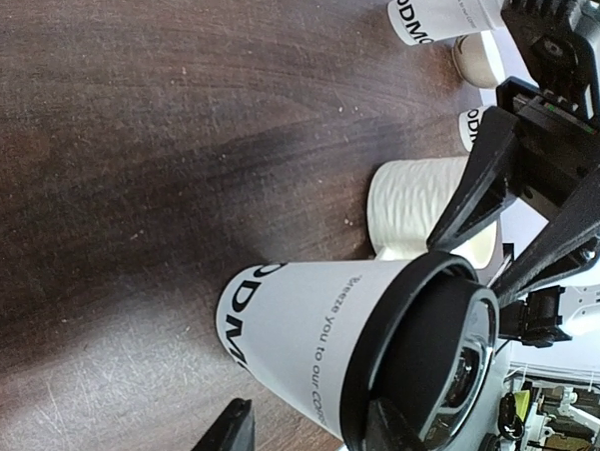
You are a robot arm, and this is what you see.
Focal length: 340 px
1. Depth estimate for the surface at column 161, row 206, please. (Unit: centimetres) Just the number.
16.2
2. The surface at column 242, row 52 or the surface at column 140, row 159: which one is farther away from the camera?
surface at column 242, row 52
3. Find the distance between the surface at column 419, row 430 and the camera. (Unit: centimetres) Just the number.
7.9
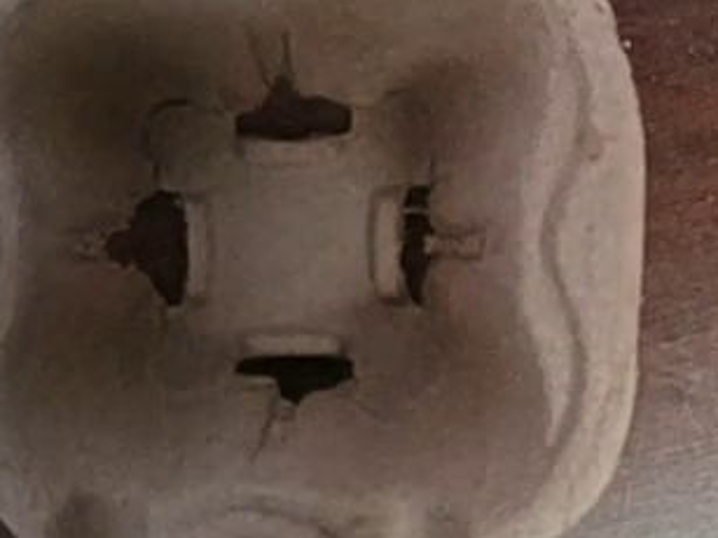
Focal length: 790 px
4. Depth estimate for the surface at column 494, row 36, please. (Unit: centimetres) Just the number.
11.2
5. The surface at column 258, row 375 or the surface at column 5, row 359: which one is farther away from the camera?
surface at column 258, row 375
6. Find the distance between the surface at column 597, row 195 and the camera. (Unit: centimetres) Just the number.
10.2
